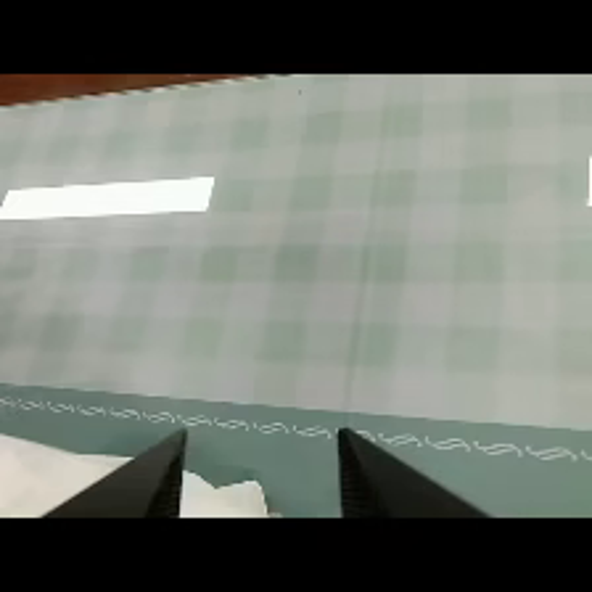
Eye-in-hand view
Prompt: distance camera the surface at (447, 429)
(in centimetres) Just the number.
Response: 45.5

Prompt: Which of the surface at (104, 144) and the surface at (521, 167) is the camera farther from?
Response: surface at (104, 144)

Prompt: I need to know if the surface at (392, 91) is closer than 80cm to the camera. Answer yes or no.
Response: yes

